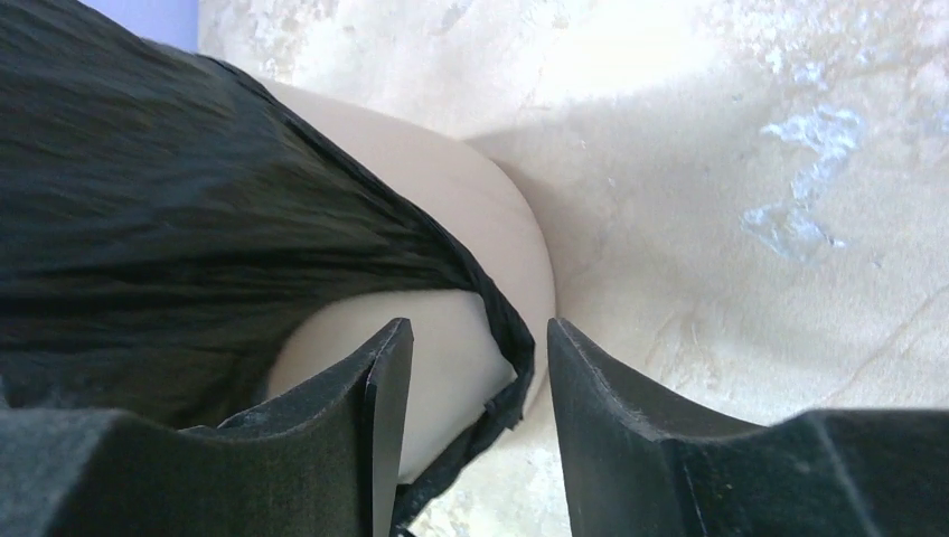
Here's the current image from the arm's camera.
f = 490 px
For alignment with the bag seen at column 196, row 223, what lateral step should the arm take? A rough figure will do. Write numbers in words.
seventy-four millimetres to the left
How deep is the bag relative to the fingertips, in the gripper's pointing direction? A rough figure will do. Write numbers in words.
nine millimetres
